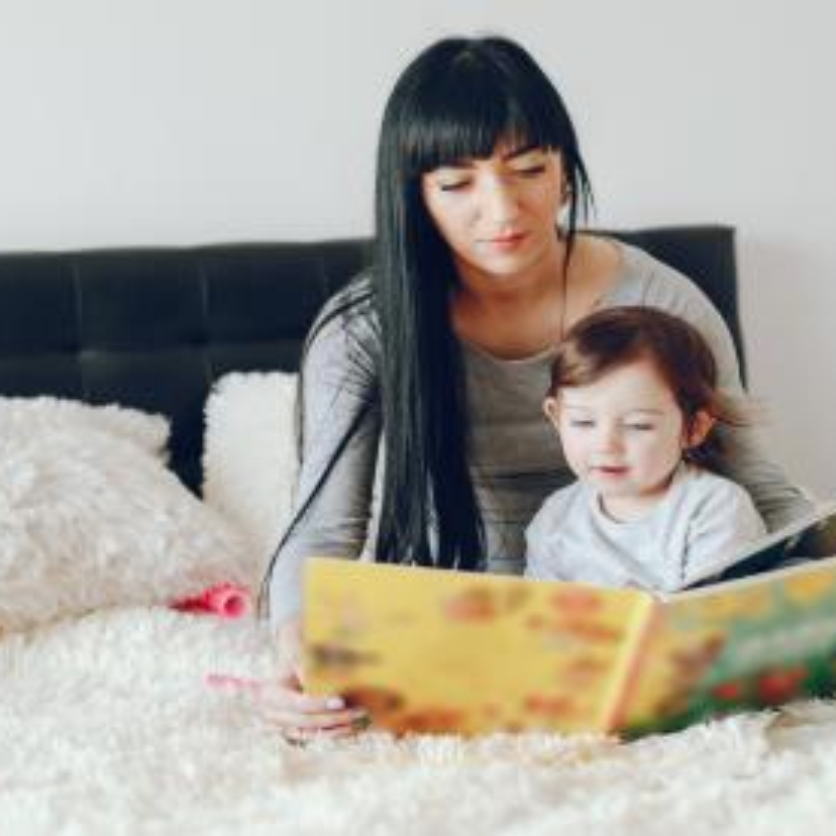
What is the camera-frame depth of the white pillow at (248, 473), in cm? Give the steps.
Opposite edges: (258, 372), (258, 571)
Actual span across the view ≈ 25.8 cm
Apparent span = 571 − 372 = 199 px
Focal length ≈ 1480 px
Distance = focal length × actual span / apparent span = 1480 × 25.8 / 199 = 191.9 cm
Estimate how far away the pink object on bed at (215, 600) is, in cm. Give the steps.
Opposite edges: (175, 603), (246, 610)
Actual span across the view ≈ 8.3 cm
Apparent span = √((246 − 175)² + (610 − 603)²) = 71 px
Distance = focal length × actual span / apparent span = 1480 × 8.3 / 71 = 173.0 cm
